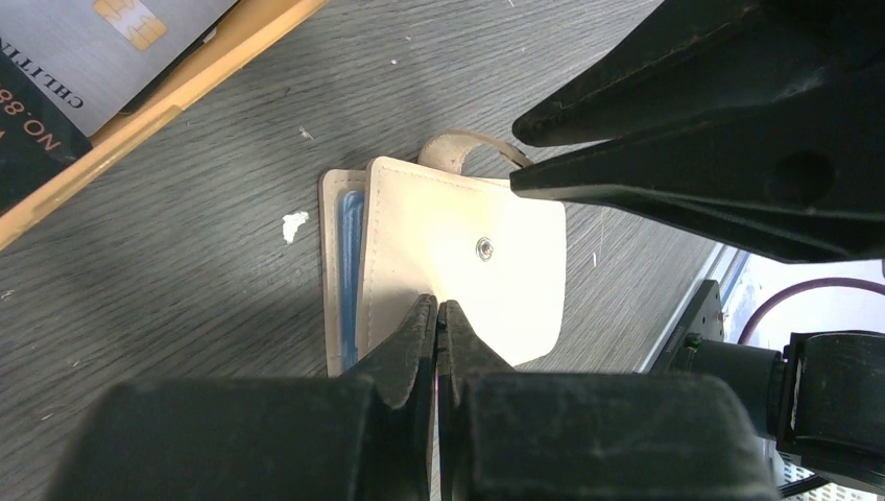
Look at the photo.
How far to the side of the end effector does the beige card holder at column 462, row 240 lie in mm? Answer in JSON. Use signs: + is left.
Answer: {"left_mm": -10}
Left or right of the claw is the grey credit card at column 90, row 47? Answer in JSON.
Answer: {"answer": "left"}
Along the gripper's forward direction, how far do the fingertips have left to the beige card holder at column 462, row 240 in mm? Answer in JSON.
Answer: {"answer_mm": 26}
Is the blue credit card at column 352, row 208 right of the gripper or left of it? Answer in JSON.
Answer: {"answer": "left"}
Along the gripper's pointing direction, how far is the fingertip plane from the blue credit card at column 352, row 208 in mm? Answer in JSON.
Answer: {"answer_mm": 19}
